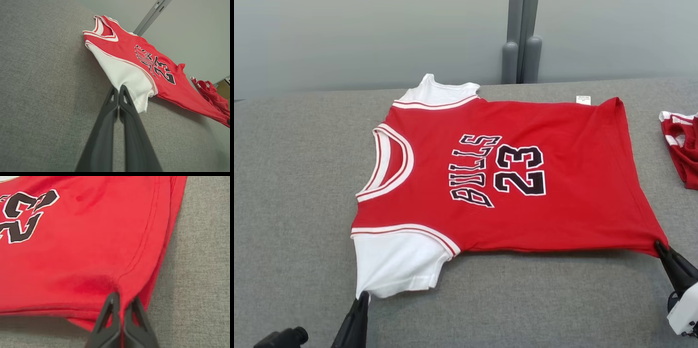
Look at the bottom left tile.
Can you tell me whether the garment at <5, 255> or the spot at pixel <72, 343> is closer to the camera?
The spot at pixel <72, 343>
From this vantage point, how far off is the spot at pixel <159, 187>? Roughly is fine.
22 centimetres
Checking: how far is the garment at <5, 255> from the spot at pixel <165, 319>? Roughly is fine.
16 centimetres
